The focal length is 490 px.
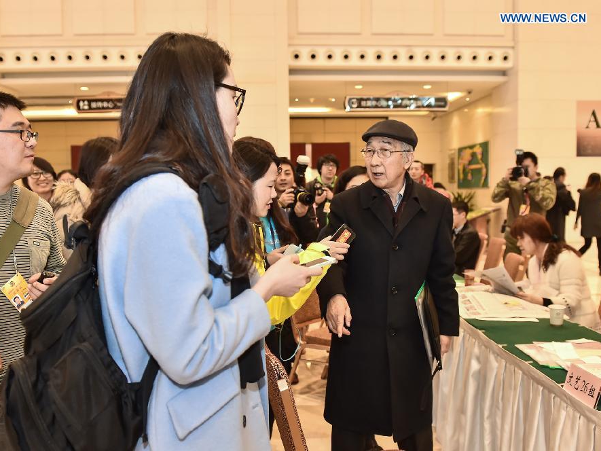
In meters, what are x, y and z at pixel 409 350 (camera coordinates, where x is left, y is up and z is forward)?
(-0.44, -0.51, 1.98)

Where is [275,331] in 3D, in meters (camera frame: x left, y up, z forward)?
(0.14, -0.58, 2.67)

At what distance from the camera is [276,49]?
29.3 feet

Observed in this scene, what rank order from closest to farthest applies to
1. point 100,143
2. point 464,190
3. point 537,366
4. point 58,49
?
point 537,366 → point 100,143 → point 58,49 → point 464,190

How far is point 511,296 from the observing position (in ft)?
9.97

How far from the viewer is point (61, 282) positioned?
34.0 inches

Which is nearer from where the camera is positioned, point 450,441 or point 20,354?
point 20,354

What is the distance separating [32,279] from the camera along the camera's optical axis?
5.05 ft

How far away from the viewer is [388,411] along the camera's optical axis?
77.5 inches

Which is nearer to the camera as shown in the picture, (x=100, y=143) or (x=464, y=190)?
(x=100, y=143)

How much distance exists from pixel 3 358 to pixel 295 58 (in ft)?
27.5

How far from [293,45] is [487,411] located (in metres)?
8.15

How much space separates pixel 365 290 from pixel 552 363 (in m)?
0.76

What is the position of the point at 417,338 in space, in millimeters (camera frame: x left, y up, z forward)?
(-480, -464, 2006)

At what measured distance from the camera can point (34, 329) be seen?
846 mm

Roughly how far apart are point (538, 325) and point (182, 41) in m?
2.22

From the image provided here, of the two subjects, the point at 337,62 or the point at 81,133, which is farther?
the point at 81,133

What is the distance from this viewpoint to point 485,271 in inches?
120

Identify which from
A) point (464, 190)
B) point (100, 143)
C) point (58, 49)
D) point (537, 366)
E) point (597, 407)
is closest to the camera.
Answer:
point (597, 407)

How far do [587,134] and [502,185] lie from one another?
4.55 m

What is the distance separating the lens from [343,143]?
1426 centimetres

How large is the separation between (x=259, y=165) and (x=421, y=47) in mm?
8349

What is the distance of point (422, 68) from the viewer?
30.8ft
